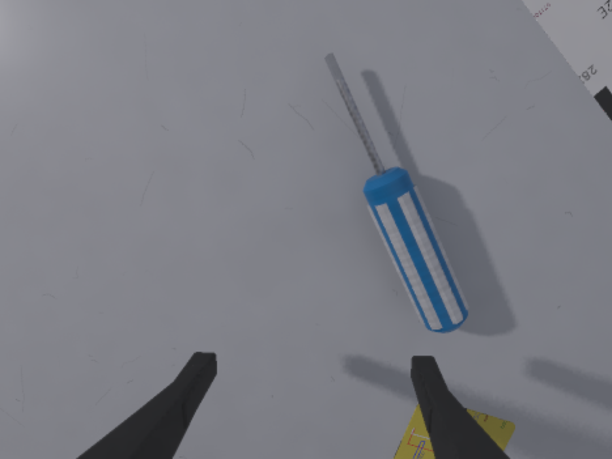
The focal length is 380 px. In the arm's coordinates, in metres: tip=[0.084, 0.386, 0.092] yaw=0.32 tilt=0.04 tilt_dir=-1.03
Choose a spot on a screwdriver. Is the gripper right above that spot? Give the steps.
Screwdriver: pixel (408, 232)
Spot straight below the gripper: (319, 317)
Gap right in the picture ≈ 0.038 m
Gap up in the picture ≈ 0.050 m
Picture right, in the arm's axes = (cos(yaw), sin(yaw)) = (cos(0.32), sin(0.32)) = (0.949, 0.315)
Picture up, in the arm's axes = (-sin(yaw), cos(yaw)) = (-0.315, 0.949)
Move = gap right * picture right + gap up * picture up = 0.038 * (0.949, 0.315) + 0.050 * (-0.315, 0.949) = (0.020, 0.059) m
Goal = tip + move = (0.084, 0.386) + (0.020, 0.059) = (0.104, 0.445) m
Distance to move = sqrt(0.020^2 + 0.059^2) = 0.062 m
Lined up (within 0.02 m)? 0.062 >= 0.02, so no
